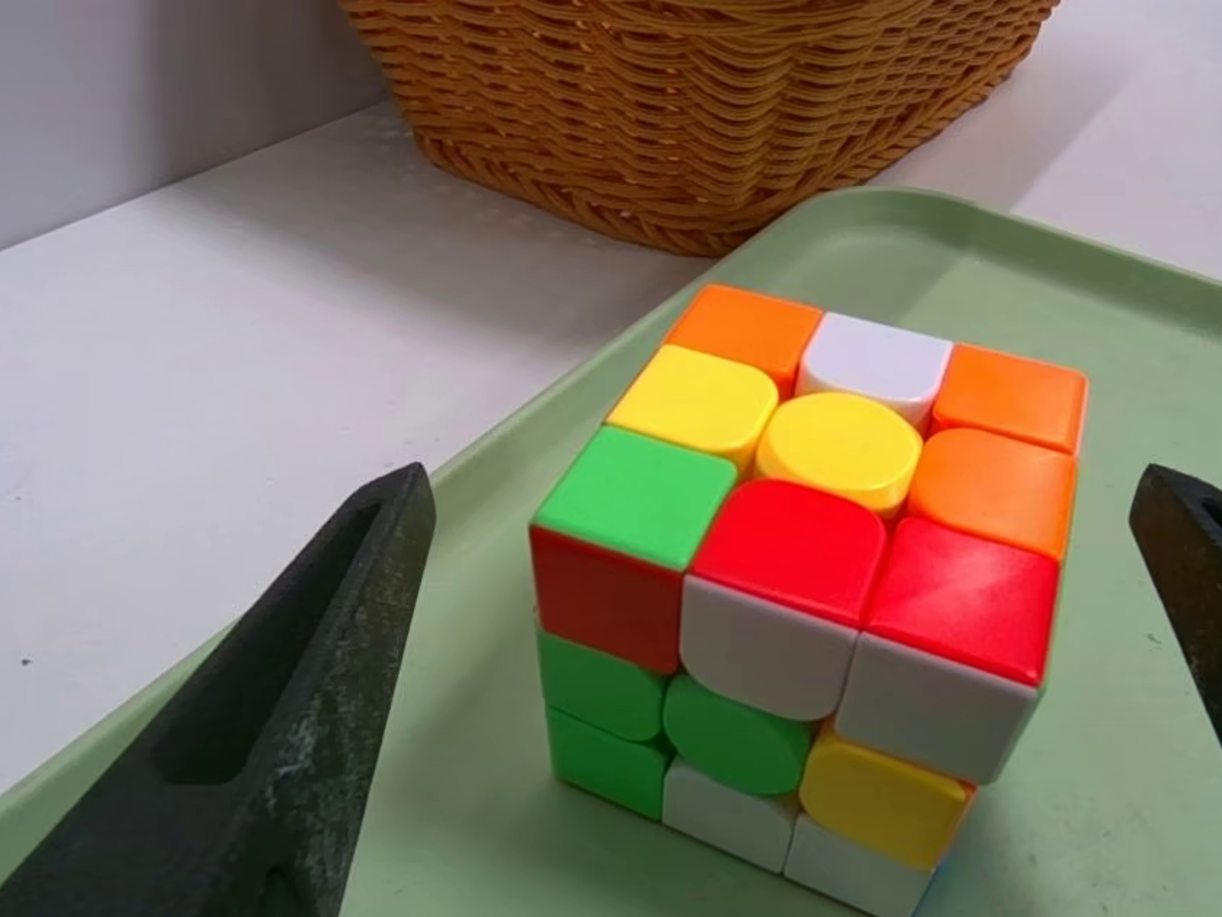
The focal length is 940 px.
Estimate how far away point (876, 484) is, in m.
0.107
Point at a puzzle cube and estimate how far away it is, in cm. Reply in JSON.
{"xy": [801, 525], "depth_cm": 10.3}
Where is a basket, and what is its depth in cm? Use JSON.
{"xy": [653, 114], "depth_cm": 22.5}
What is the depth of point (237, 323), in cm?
23.3
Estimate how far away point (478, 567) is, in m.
0.176
